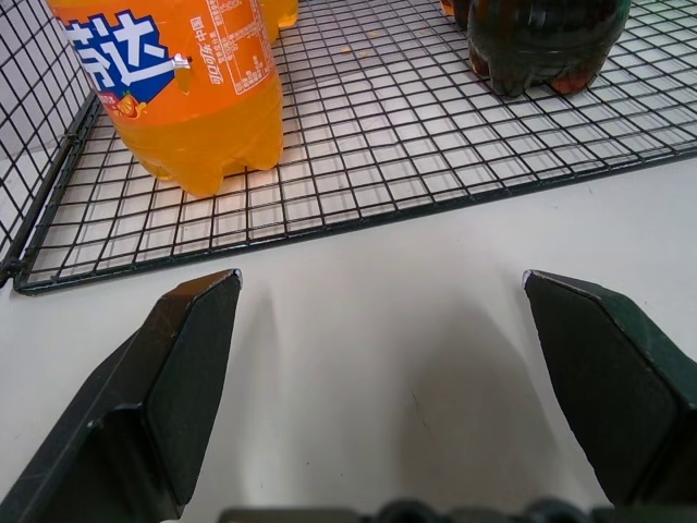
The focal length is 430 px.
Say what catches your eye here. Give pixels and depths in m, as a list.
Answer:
- orange soda bottle [186,87]: 0.129 m

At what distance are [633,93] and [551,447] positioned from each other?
16.4 centimetres

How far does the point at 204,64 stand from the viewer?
12.7 centimetres

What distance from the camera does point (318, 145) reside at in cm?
18.2

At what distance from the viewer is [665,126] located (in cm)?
16.2

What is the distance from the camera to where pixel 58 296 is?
141mm

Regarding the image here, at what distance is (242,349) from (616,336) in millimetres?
89

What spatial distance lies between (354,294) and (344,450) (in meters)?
0.045

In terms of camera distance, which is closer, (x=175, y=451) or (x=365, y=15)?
(x=175, y=451)

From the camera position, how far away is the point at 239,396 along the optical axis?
0.358 feet

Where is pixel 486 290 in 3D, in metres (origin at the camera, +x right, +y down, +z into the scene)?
(0.040, 0.008, 0.123)

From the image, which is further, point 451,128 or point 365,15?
point 365,15

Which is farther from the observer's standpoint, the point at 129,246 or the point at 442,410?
the point at 129,246

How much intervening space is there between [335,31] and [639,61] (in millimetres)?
168

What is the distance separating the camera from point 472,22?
17.5cm

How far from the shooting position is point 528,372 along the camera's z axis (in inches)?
4.12

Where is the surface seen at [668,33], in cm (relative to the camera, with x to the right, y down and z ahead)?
(16.2, -11.7, 21.4)

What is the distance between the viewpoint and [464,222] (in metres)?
0.143
